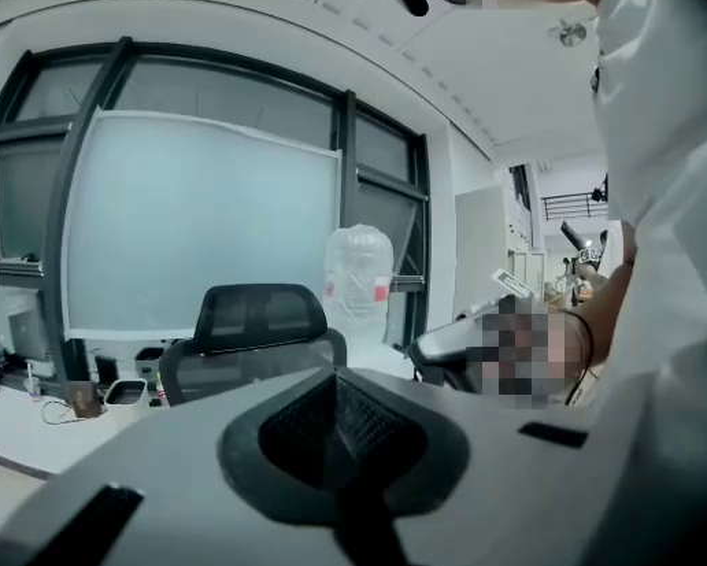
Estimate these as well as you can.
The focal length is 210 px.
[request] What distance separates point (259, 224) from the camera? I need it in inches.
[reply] 43.6 in or so.
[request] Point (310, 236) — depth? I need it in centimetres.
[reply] Close to 131.2 cm.
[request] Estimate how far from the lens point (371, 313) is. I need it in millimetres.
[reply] Its depth is about 752 mm.
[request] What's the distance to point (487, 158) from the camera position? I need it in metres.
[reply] Somewhere near 2.239 m.
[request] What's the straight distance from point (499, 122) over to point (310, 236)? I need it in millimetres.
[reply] Best guess: 2529 mm.
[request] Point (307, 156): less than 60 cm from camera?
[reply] No
